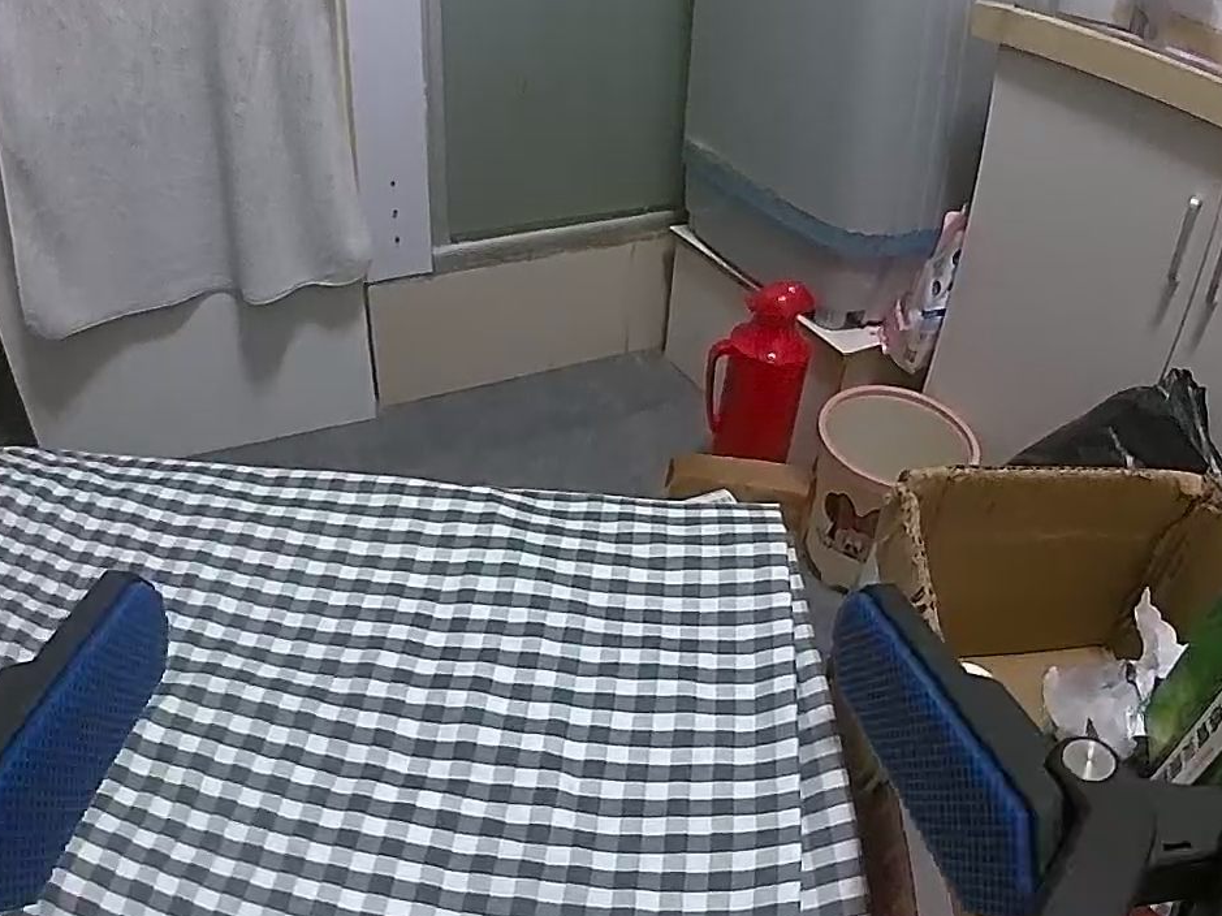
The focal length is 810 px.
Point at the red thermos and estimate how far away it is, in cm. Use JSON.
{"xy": [759, 375], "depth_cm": 105.8}
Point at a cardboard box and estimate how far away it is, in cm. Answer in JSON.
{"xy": [1039, 532], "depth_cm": 34.9}
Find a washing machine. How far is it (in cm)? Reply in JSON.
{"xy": [869, 24], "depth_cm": 87.7}
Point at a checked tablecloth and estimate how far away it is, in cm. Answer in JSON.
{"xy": [401, 675], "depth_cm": 37.0}
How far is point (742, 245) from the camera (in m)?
1.262
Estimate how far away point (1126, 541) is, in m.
0.344
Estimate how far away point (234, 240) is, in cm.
113.0
